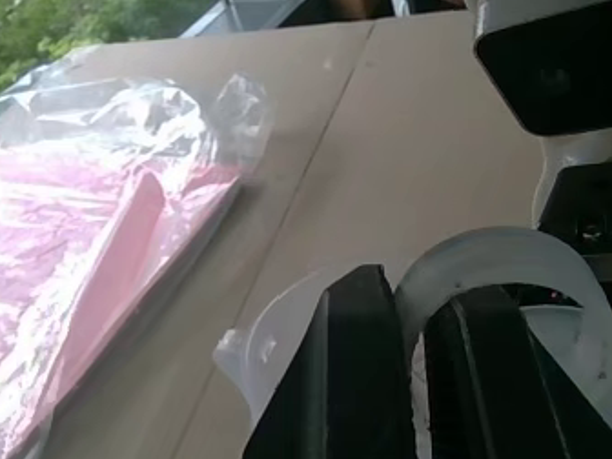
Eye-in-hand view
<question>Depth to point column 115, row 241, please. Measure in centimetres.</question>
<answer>47.7 cm</answer>
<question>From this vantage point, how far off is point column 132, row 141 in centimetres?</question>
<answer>55.1 cm</answer>
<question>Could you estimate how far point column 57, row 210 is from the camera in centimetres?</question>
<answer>51.8 cm</answer>
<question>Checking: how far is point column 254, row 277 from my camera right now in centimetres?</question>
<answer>44.8 cm</answer>
